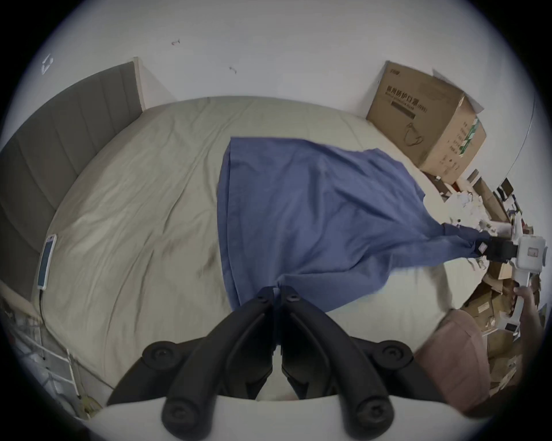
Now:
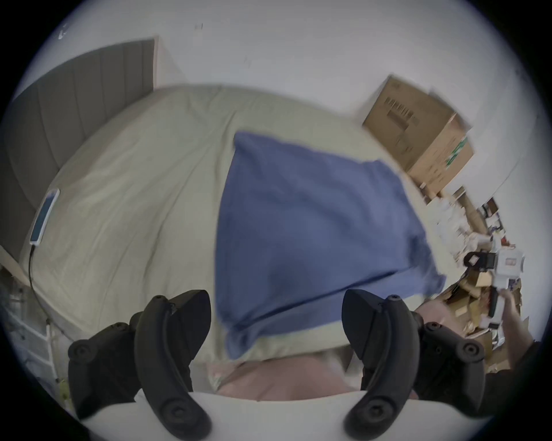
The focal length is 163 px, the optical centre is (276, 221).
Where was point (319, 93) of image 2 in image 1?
[315, 91]
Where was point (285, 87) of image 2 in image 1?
[278, 89]
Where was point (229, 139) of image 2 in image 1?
[213, 160]
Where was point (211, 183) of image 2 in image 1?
[191, 221]
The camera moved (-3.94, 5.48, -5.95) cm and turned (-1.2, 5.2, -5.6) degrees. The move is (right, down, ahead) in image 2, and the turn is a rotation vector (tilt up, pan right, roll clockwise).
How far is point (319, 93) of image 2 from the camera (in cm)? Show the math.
Match in image 1: (315, 91)
Lens distortion: too large to triangulate
Estimated depth: about 83.8 cm
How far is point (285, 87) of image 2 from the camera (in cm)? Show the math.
Match in image 1: (278, 89)
Lens distortion: too large to triangulate
Estimated depth: about 79.9 cm
